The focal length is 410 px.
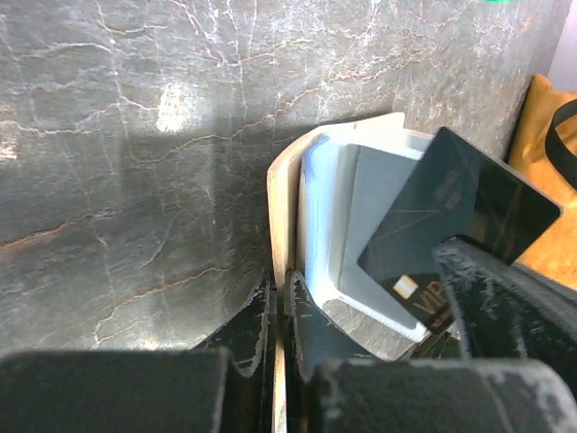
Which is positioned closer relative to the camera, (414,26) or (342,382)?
(342,382)

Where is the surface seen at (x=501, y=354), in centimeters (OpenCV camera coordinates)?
(8.4, 5.4, 15.6)

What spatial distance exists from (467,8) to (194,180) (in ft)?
0.850

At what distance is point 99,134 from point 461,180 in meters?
0.130

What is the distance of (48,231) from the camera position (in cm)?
10.4

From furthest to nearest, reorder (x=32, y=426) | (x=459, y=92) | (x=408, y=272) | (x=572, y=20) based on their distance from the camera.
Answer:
(x=572, y=20)
(x=459, y=92)
(x=408, y=272)
(x=32, y=426)

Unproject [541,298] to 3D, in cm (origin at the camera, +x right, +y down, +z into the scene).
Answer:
(9.1, 3.0, 14.4)

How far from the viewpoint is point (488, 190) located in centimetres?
15.4

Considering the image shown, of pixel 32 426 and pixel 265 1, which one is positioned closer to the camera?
pixel 32 426

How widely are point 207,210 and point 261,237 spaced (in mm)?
36

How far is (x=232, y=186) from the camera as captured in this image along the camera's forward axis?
0.501 ft

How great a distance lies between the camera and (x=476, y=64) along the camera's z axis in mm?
345

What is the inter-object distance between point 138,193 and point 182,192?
1.7 cm

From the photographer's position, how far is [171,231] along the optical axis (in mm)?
136

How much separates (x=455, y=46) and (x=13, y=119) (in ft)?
0.961

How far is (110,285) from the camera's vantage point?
0.123 meters

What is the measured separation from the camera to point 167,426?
0.097 feet

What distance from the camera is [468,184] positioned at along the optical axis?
159mm

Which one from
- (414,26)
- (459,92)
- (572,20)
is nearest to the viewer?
(414,26)

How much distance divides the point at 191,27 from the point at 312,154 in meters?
0.058

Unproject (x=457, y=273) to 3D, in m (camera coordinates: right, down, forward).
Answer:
(0.070, 0.024, 0.166)

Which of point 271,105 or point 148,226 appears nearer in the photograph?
point 148,226

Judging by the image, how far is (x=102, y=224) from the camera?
0.115 metres
